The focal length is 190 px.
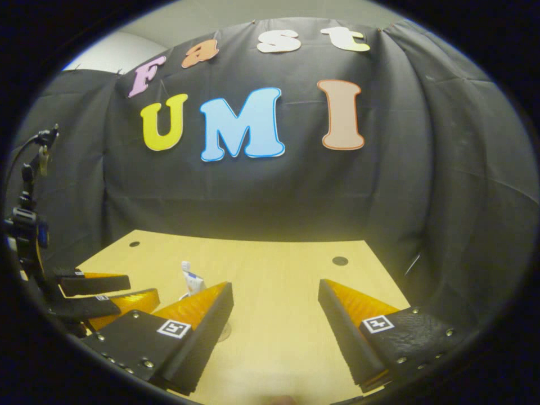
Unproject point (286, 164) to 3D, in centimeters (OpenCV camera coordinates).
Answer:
(5.8, -15.7, 64.2)

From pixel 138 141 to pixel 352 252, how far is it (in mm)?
1210

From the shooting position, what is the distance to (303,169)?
634 mm

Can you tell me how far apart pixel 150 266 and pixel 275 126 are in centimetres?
72.8

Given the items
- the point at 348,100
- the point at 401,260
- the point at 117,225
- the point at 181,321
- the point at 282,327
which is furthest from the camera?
the point at 117,225

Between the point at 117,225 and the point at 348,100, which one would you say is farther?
the point at 117,225

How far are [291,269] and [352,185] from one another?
15.63 inches

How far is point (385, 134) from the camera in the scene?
518mm

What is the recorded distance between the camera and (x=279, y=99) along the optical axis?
58.0cm

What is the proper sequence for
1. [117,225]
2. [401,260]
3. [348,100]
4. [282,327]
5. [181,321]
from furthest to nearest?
1. [117,225]
2. [401,260]
3. [348,100]
4. [282,327]
5. [181,321]

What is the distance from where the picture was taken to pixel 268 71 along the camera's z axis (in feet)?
1.838

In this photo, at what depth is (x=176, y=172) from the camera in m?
0.767

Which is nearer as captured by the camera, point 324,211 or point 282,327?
point 282,327

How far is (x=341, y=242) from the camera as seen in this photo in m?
0.667

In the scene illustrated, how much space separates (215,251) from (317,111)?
70.1cm

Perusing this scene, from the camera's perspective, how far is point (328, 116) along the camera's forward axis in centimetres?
55.3

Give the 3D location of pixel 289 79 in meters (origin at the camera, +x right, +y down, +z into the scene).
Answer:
(0.076, -0.553, 0.551)

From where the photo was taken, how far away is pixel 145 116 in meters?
0.726

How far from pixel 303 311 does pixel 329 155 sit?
0.555 m

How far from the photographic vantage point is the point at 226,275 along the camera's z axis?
19.42 inches

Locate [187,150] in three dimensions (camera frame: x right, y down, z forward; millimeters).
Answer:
(-377, -271, 732)

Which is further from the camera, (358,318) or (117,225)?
(117,225)

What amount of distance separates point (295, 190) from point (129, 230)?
42.42 inches
